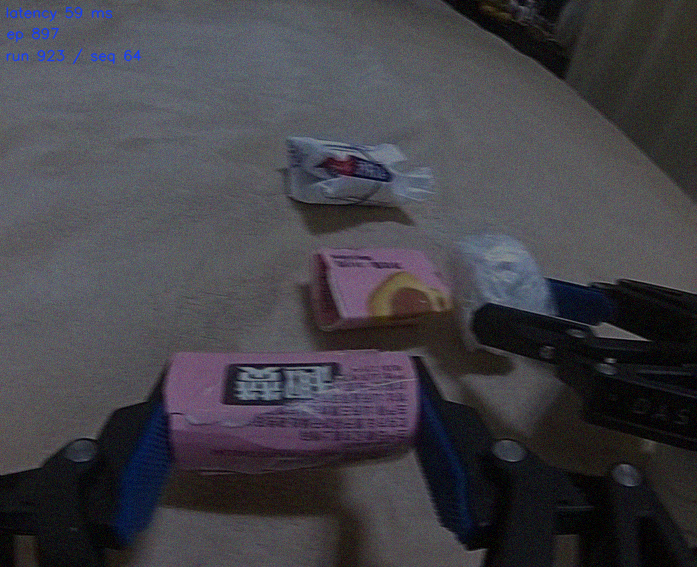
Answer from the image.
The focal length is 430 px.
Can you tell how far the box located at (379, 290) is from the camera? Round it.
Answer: Estimated at 0.19 m.
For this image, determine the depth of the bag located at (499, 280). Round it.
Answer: 0.19 m.
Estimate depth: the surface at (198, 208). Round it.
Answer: Maybe 0.21 m.
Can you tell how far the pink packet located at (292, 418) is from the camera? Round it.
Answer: The camera is 0.10 m from the pink packet located at (292, 418).
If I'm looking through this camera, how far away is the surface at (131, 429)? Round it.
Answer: About 0.08 m from the camera.
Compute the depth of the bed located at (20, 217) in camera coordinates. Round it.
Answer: Depth: 0.16 m.
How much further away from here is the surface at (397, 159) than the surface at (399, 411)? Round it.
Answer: The surface at (397, 159) sits 0.15 m further back.
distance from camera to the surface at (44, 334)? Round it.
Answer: About 0.13 m from the camera.
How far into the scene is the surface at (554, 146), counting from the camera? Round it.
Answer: 0.51 m from the camera.
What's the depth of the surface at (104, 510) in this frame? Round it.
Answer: Around 0.06 m.
